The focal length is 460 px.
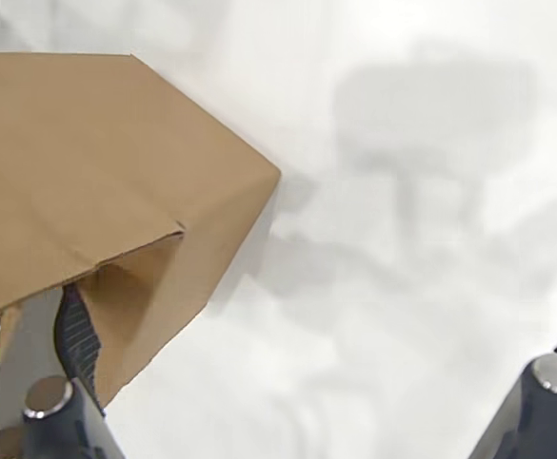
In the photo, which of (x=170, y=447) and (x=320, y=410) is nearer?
(x=320, y=410)

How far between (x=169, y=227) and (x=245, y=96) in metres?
0.101

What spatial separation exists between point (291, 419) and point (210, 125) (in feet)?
0.511

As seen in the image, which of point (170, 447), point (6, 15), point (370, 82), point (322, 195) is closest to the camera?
point (370, 82)

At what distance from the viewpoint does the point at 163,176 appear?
13.1 centimetres

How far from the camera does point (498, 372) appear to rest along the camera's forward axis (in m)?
0.196

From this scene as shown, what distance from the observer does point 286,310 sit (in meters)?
0.222

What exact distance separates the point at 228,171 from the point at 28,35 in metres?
0.133

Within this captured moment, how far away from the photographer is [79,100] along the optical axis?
0.450ft

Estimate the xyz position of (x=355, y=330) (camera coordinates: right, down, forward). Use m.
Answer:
(0.034, 0.049, 0.214)

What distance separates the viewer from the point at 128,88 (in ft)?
0.552

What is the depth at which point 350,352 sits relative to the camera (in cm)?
21.8

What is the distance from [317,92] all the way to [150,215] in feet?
0.333

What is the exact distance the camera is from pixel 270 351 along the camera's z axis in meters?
0.233

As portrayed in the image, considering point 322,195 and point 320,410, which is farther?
point 320,410

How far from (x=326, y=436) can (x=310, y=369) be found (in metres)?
0.042

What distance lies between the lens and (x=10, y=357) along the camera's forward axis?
10.0 centimetres

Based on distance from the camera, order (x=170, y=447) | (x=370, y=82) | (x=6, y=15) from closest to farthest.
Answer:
(x=370, y=82), (x=6, y=15), (x=170, y=447)

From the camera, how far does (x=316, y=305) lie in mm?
216

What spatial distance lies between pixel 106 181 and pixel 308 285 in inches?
4.81

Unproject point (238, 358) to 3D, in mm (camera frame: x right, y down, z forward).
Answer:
(-23, 69, 241)

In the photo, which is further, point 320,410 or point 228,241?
point 320,410

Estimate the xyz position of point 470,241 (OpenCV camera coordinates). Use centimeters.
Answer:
(7.7, 0.6, 18.4)
